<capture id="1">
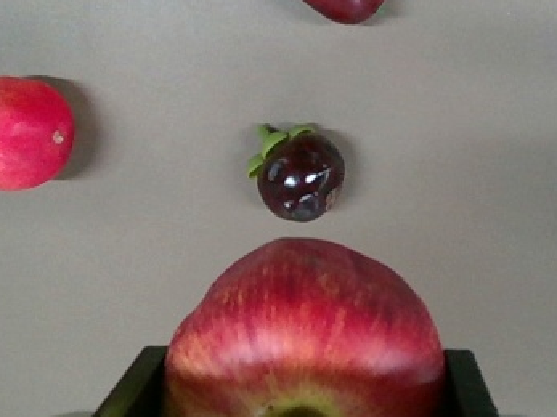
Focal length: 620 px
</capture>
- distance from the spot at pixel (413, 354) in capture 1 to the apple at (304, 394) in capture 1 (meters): 0.025
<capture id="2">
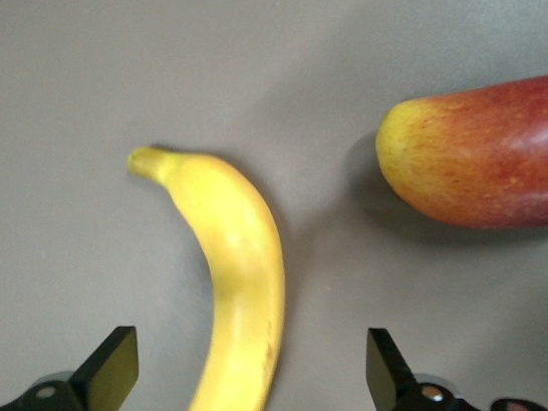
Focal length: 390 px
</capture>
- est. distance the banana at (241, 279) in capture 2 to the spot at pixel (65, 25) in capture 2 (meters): 0.178
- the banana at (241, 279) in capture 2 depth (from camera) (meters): 0.185
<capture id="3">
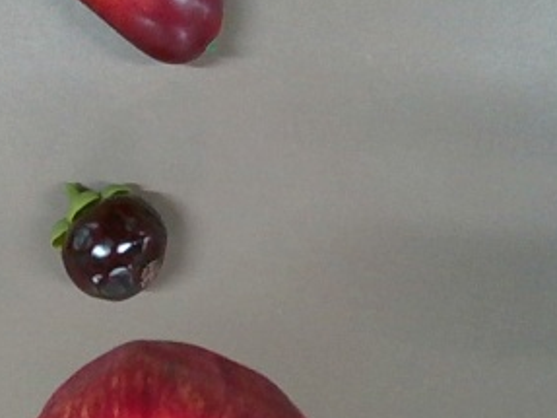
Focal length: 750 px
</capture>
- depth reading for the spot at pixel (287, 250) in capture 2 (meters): 0.217
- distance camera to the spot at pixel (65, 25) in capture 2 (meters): 0.222
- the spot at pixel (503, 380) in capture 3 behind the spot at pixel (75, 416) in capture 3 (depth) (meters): 0.346
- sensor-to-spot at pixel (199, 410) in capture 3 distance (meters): 0.133
